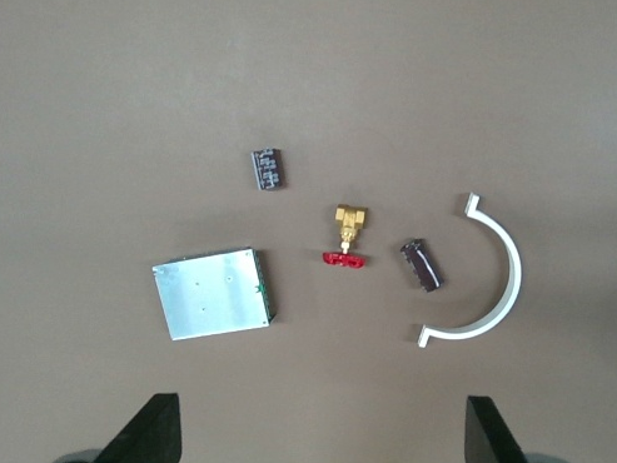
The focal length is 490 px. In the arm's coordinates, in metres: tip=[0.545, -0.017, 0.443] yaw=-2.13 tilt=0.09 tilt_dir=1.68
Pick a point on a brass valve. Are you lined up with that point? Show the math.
Brass valve: pixel (348, 234)
Where the gripper would land: (370, 237)
Gap right in the image: about -0.025 m
Gap up in the image: about 0.008 m
Image right, in the arm's axes = (cos(yaw), sin(yaw)) = (cos(-2.13), sin(-2.13)) = (-0.531, -0.848)
Image up, in the arm's axes = (-sin(yaw), cos(yaw)) = (0.848, -0.531)
Move = gap right * image right + gap up * image up = -0.025 * (-0.531, -0.848) + 0.008 * (0.848, -0.531) = (0.020, 0.017) m
Target = tip + move = (0.545, -0.017) + (0.020, 0.017) = (0.565, 0.000) m
Length of the move = sqrt(0.020^2 + 0.017^2) = 0.026 m
Lined up (within 0.02 m)? 0.026 >= 0.02, so no
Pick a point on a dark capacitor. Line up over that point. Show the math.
Dark capacitor: pixel (419, 265)
Where the gripper would land: (370, 237)
Gap right in the image: about 0.060 m
Gap up in the image: about -0.031 m
Image right, in the arm's axes = (cos(yaw), sin(yaw)) = (cos(-2.13), sin(-2.13)) = (-0.531, -0.848)
Image up, in the arm's axes = (-sin(yaw), cos(yaw)) = (0.848, -0.531)
Move = gap right * image right + gap up * image up = 0.060 * (-0.531, -0.848) + (-0.031) * (0.848, -0.531) = (-0.058, -0.034) m
Target = tip + move = (0.545, -0.017) + (-0.058, -0.034) = (0.487, -0.051) m
Length of the move = sqrt((-0.058)^2 + (-0.034)^2) = 0.067 m
Lined up before the move (within 0.02 m)? 0.067 >= 0.02, so no
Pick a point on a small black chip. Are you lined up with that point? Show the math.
Small black chip: pixel (269, 168)
Where the gripper would land: (370, 237)
Gap right in the image: about -0.118 m
Gap up in the image: about 0.088 m
Image right, in the arm's axes = (cos(yaw), sin(yaw)) = (cos(-2.13), sin(-2.13)) = (-0.531, -0.848)
Image up, in the arm's axes = (-sin(yaw), cos(yaw)) = (0.848, -0.531)
Move = gap right * image right + gap up * image up = -0.118 * (-0.531, -0.848) + 0.088 * (0.848, -0.531) = (0.137, 0.053) m
Target = tip + move = (0.545, -0.017) + (0.137, 0.053) = (0.682, 0.036) m
Length of the move = sqrt(0.137^2 + 0.053^2) = 0.147 m
Lined up (within 0.02 m)? 0.147 >= 0.02, so no
